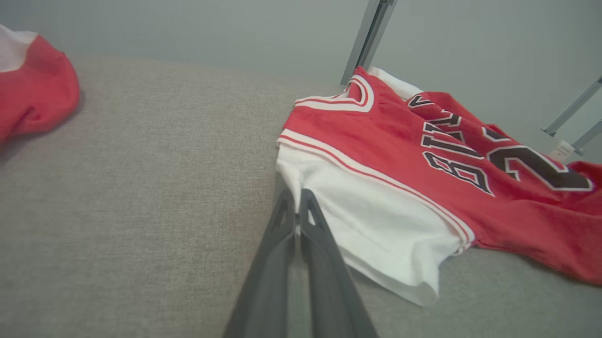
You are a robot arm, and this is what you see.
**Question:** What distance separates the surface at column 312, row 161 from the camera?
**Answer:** 172 millimeters or so.

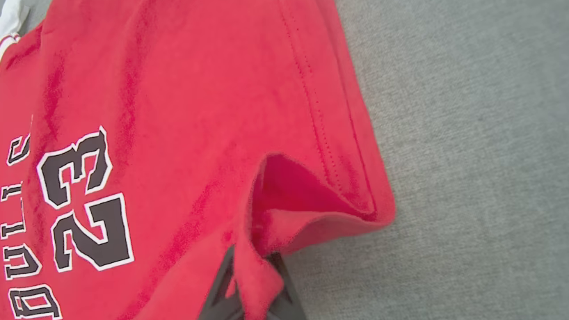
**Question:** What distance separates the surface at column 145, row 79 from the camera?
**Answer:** 190 millimeters or so.

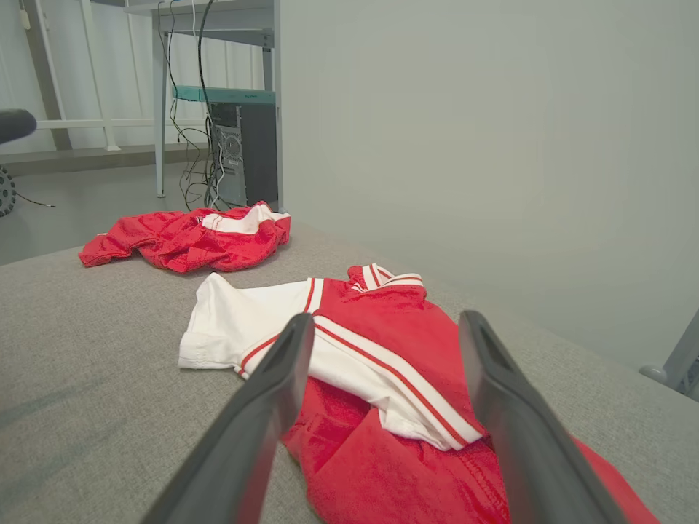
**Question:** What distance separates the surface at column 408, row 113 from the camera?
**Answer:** 656 millimeters or so.

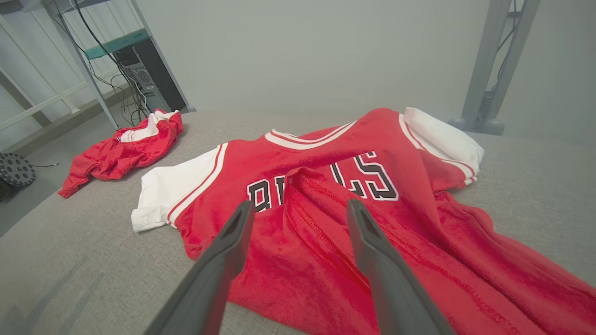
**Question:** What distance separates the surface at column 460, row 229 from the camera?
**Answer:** 169 millimeters or so.

